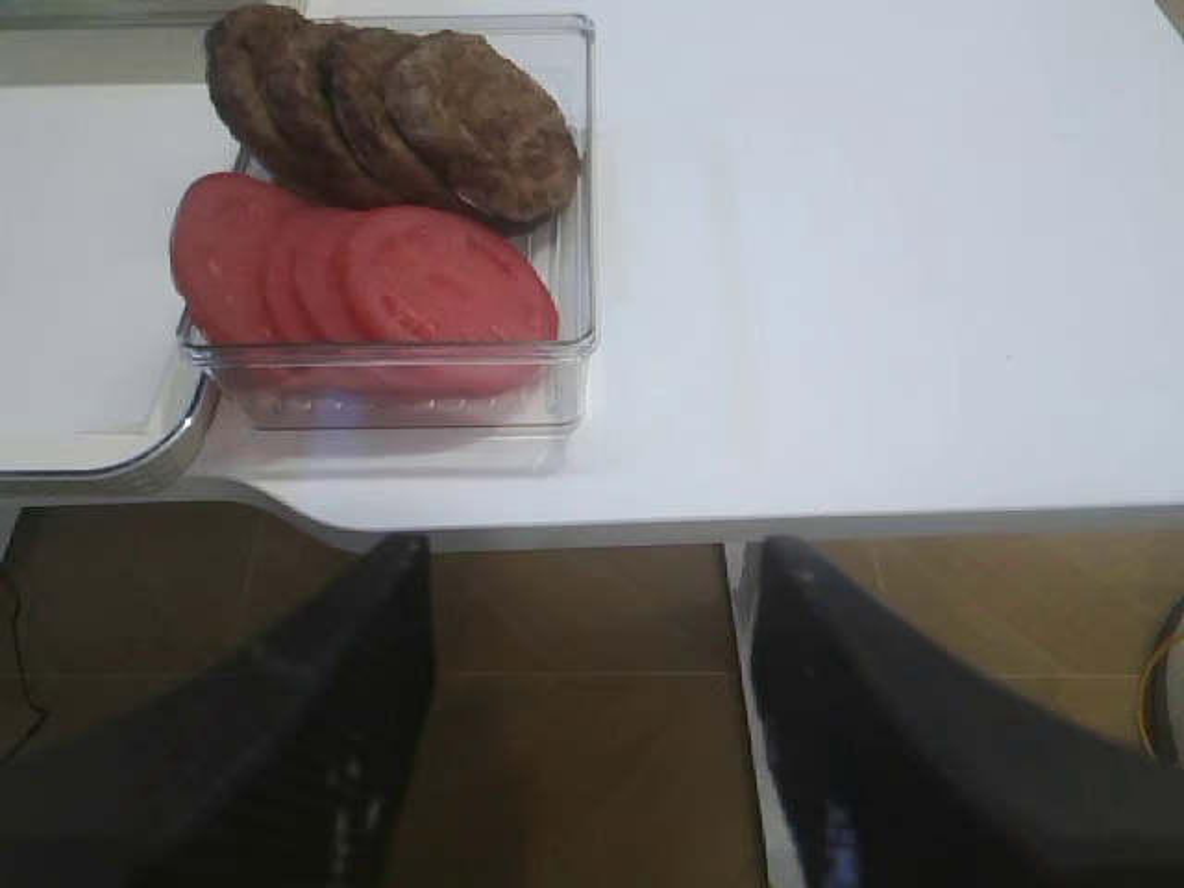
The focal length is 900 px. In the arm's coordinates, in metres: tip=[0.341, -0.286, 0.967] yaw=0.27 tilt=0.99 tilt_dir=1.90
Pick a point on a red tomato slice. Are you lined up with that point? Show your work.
Red tomato slice: at (232, 213)
Going straight down, the gripper lands at: (639, 830)
Error right in the picture ≈ -0.132 m
Error up in the picture ≈ 0.187 m
Picture right, in the arm's axes = (cos(yaw), sin(yaw)) = (cos(0.27), sin(0.27)) = (0.964, 0.267)
Picture up, in the arm's axes = (-sin(yaw), cos(yaw)) = (-0.267, 0.964)
Move = error right × picture right + error up × picture up = -0.132 × (0.964, 0.267) + 0.187 × (-0.267, 0.964) = (-0.177, 0.145) m
Target = tip + move = (0.341, -0.286) + (-0.177, 0.145) = (0.164, -0.141) m
Distance to move = √((-0.177)² + 0.145²) = 0.229 m
Lined up (within 0.02 m)? 0.229 ≥ 0.02, so no
